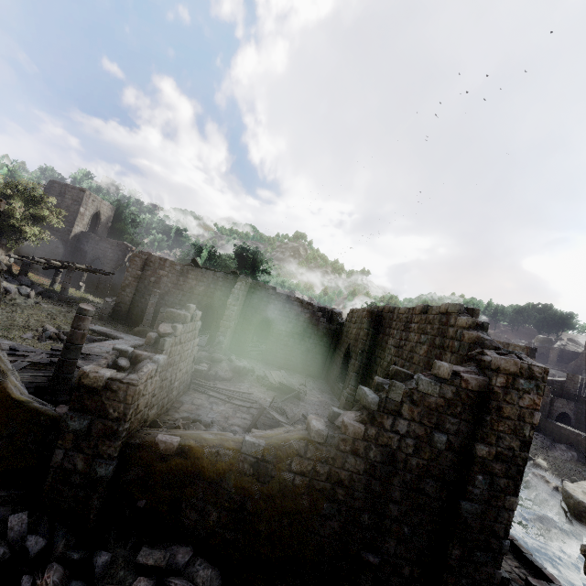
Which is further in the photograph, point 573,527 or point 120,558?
point 573,527

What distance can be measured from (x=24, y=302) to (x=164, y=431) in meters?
19.5

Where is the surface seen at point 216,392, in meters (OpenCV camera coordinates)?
(-3.91, 5.08, 14.98)

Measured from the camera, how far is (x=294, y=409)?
52.7 feet

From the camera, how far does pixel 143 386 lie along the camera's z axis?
7184mm

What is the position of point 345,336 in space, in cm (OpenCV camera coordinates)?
(428, 354, 2383)

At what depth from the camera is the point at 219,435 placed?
302 inches

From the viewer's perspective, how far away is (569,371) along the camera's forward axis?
64.3 metres

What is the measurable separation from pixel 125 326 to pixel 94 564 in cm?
2188

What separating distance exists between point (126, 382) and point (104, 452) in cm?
166

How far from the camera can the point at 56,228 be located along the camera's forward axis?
31.9 m

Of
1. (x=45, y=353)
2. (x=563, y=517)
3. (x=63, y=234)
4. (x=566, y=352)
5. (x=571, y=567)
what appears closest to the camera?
(x=45, y=353)

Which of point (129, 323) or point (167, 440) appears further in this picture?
point (129, 323)

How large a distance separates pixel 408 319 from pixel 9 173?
6239 cm

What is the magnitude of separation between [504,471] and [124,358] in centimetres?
1004

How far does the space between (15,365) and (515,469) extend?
16.0 m

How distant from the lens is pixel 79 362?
41.7ft

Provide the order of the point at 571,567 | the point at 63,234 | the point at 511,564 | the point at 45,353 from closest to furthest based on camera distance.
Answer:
the point at 511,564, the point at 45,353, the point at 571,567, the point at 63,234

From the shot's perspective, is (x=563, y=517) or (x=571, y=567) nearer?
(x=571, y=567)

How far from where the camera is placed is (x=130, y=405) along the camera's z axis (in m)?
6.80

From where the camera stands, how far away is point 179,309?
35.2ft

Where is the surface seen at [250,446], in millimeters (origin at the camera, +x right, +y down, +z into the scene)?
(-1065, 3836, 7328)

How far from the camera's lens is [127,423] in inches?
271
